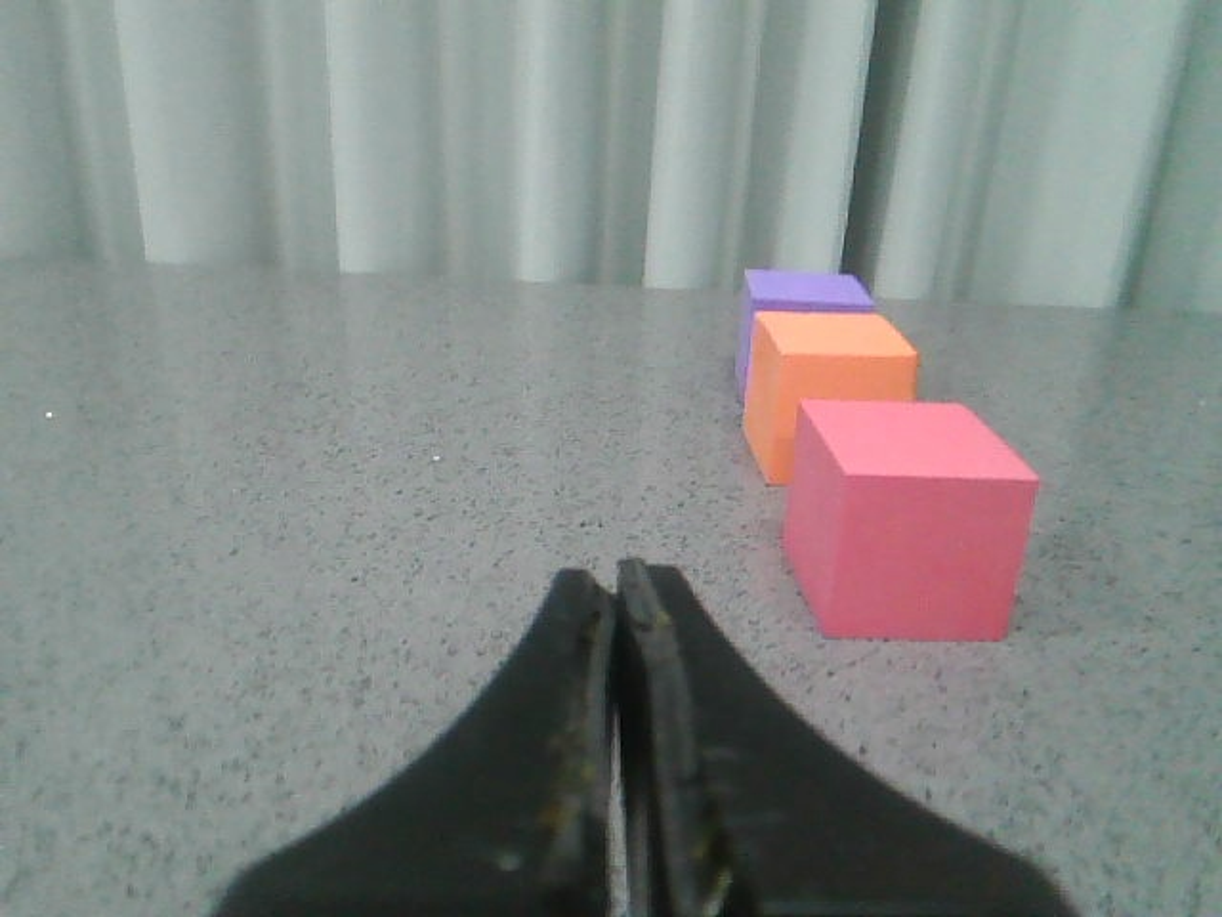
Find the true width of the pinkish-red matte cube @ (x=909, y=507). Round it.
Close to 8 centimeters.
